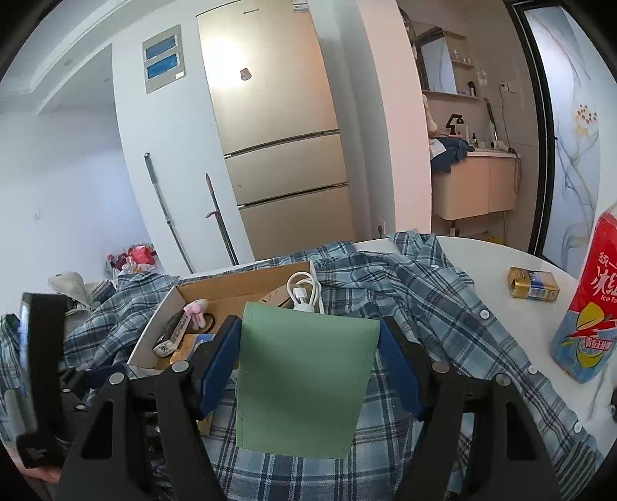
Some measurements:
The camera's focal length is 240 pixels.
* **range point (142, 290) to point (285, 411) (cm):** 46.2
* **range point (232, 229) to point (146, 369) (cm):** 150.9
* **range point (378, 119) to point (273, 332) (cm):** 126.8
